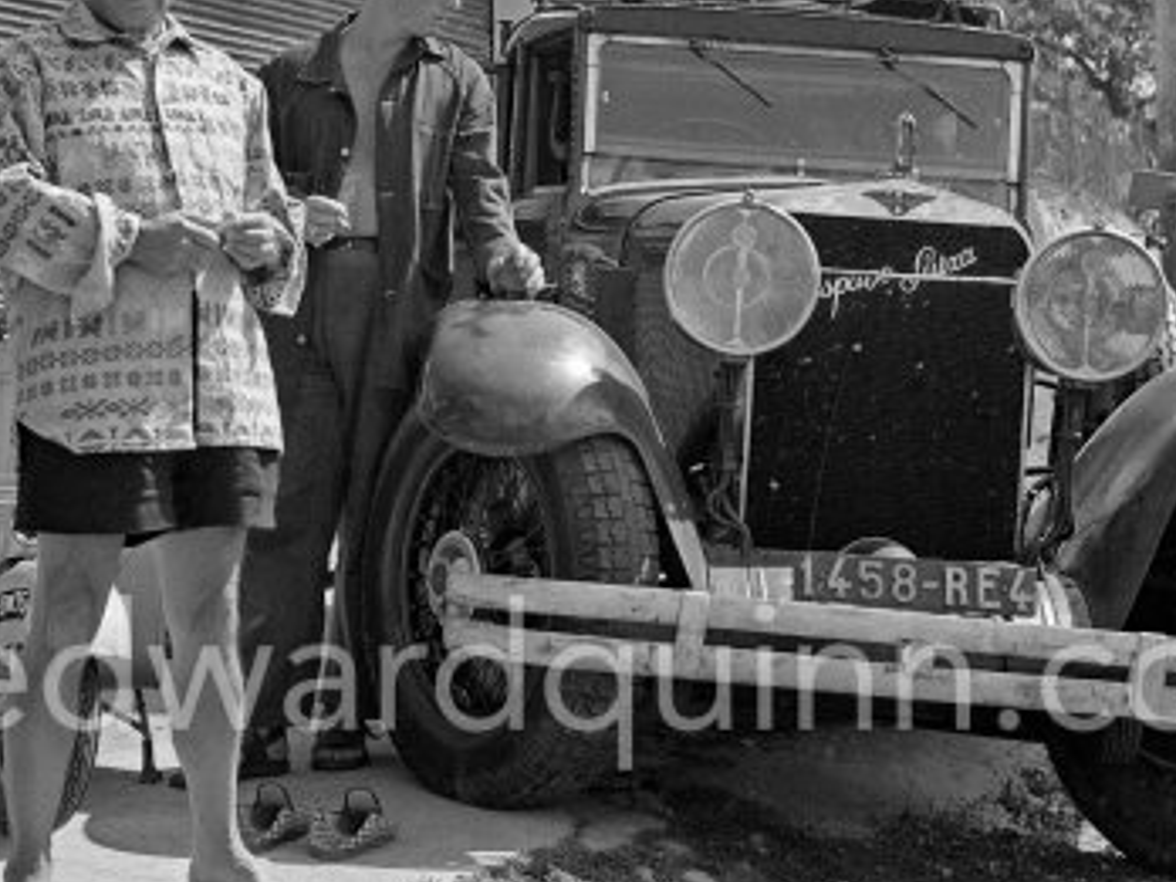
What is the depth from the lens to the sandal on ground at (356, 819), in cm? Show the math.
Edges: (307, 842), (384, 810)
Physical span parallel to the image plane: about 15.7 cm
Span in the image = sqrt((384 - 307)^2 + (842 - 810)^2) = 83 px
Focal length: about 2320 px
Distance = focal length * physical span / span in the image = 2320 * 15.7 / 83 = 438.8 cm
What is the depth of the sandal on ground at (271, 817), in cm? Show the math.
Edges: (267, 781), (267, 852)
Physical span parallel to the image plane: about 13.5 cm
Span in the image = 852 - 781 = 71 px
Distance = focal length * physical span / span in the image = 2320 * 13.5 / 71 = 441.1 cm
